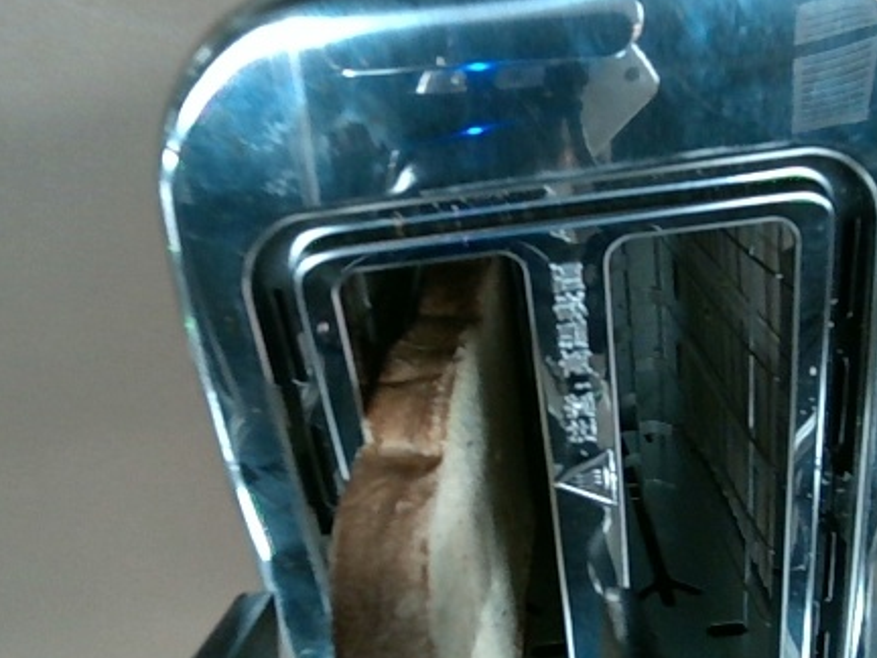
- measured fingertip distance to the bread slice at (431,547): 0.04 m.
